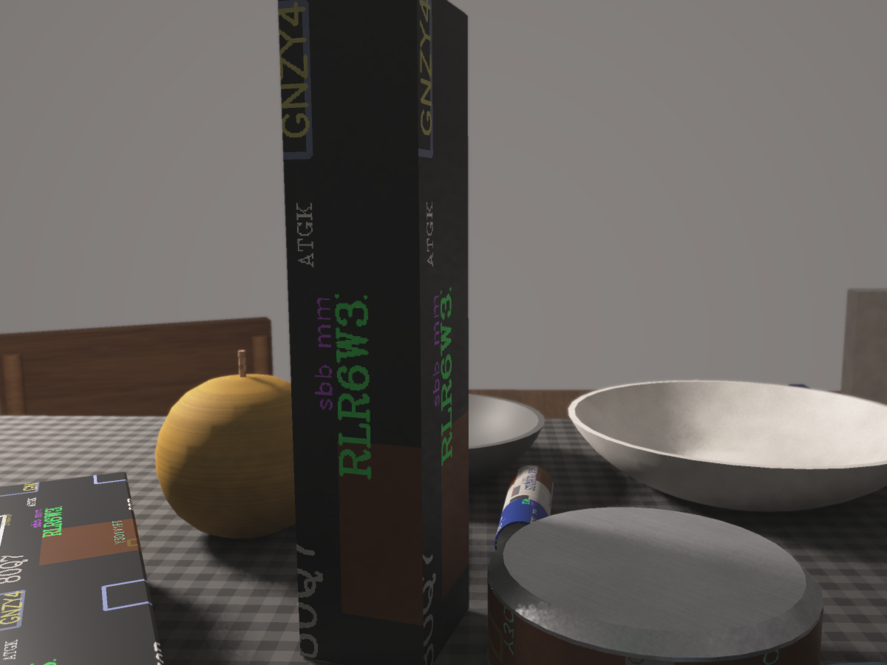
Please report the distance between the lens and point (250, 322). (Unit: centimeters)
143.5
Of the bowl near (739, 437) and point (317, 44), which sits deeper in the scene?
bowl near (739, 437)
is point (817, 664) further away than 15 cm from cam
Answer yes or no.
yes
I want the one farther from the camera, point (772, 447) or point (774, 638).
point (772, 447)
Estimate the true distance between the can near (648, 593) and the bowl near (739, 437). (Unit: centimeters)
25.3
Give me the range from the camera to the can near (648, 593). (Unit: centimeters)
20.4
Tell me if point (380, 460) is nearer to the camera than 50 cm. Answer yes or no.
yes
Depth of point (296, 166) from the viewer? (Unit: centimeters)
22.0
